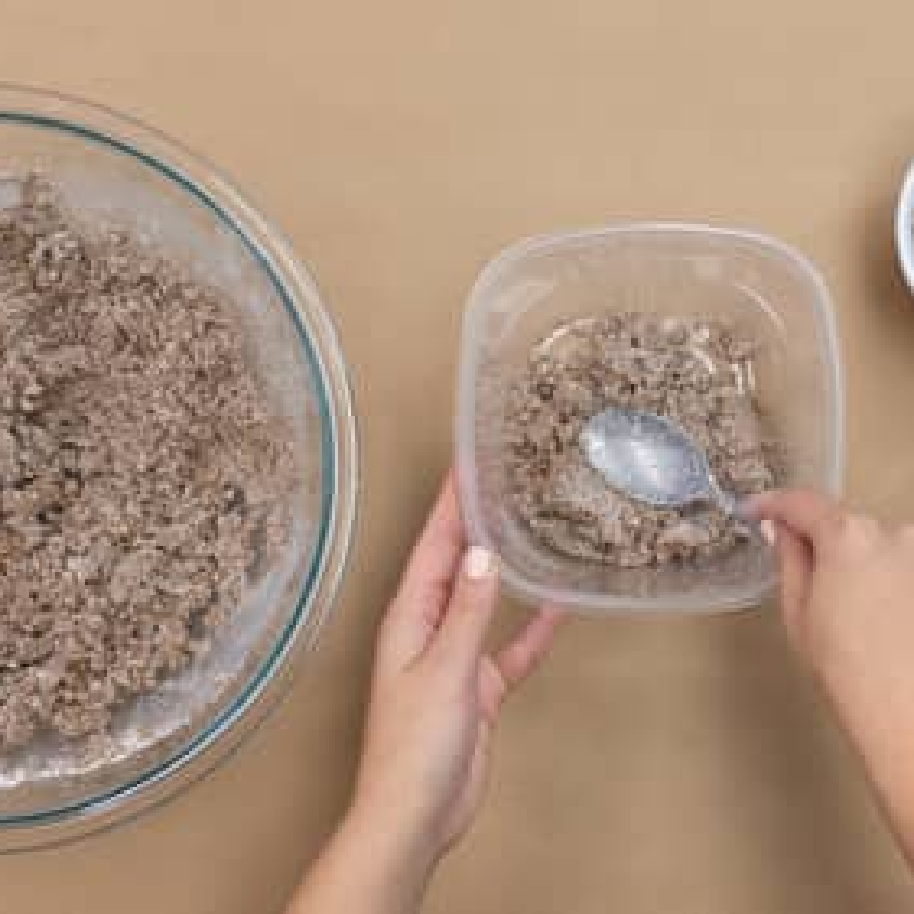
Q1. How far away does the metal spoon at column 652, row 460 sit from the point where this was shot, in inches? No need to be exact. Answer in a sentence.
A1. The z-distance from the camera to the metal spoon at column 652, row 460 is 23 in.

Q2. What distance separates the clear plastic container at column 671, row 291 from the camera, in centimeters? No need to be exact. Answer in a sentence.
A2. The clear plastic container at column 671, row 291 lies at roughly 61 cm from the camera.

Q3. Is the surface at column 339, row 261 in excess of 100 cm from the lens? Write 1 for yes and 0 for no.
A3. 0

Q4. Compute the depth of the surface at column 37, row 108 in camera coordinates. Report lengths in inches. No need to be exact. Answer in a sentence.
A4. The camera is separated from the surface at column 37, row 108 by 23 in.

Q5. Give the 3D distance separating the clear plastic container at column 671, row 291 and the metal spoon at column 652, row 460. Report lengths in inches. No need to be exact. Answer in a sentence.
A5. Between the clear plastic container at column 671, row 291 and the metal spoon at column 652, row 460, the distance is 3 in.

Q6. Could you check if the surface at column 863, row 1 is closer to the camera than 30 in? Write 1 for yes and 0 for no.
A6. 1

